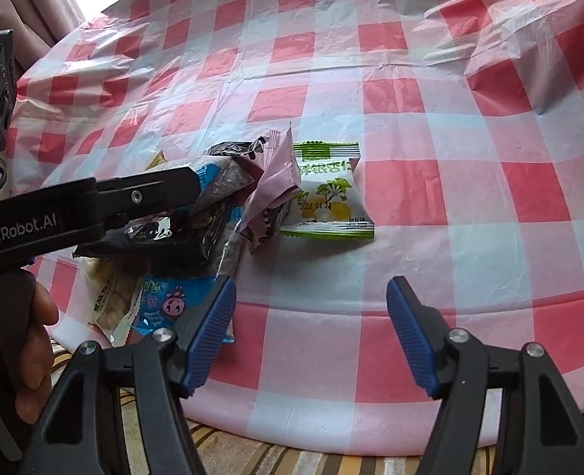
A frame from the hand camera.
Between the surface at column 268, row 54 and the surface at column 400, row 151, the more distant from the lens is the surface at column 268, row 54.
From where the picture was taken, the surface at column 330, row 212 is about 171 millimetres away.
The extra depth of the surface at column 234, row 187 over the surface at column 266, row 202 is 53 millimetres.
